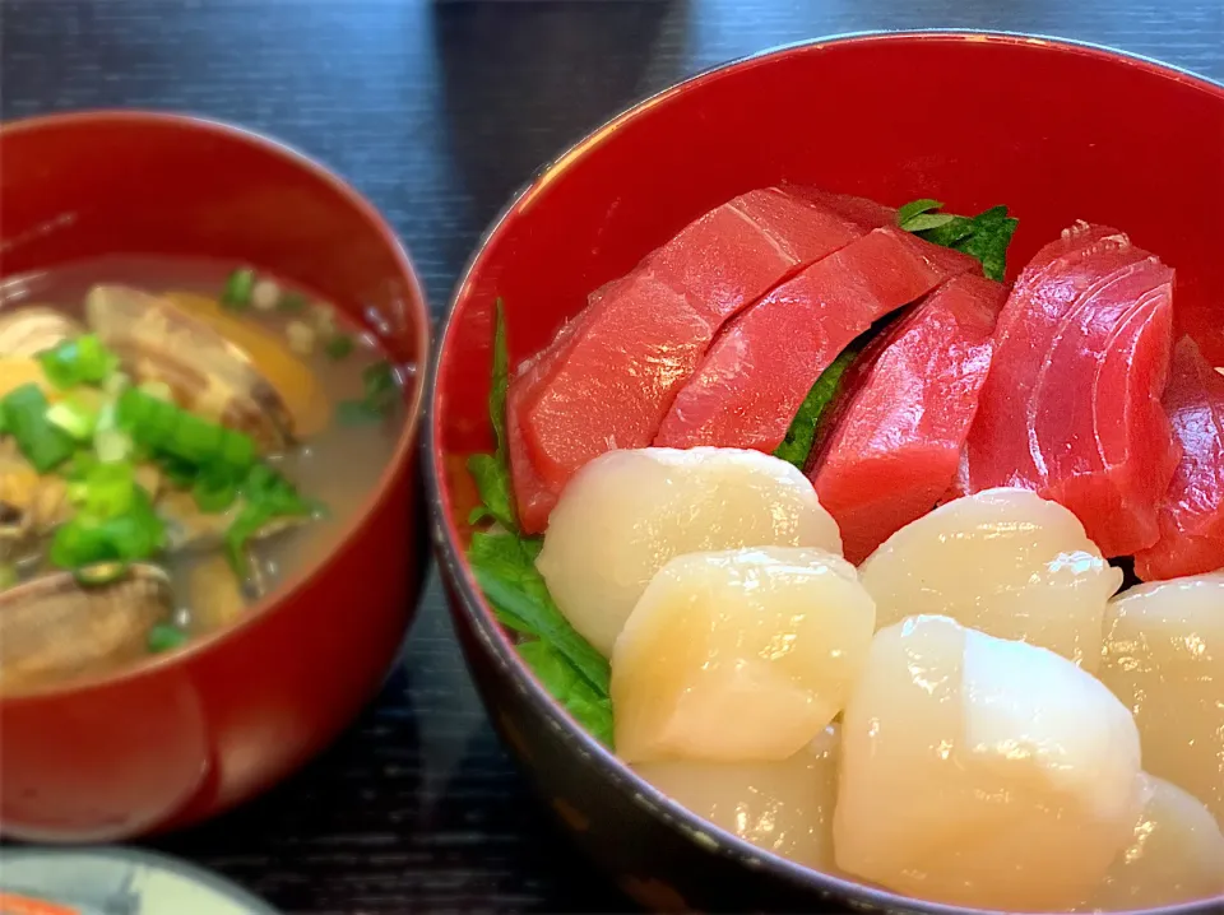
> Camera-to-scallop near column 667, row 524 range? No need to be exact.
0.22m
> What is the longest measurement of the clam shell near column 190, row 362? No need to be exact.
0.04m
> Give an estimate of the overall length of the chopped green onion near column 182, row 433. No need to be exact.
0.02m
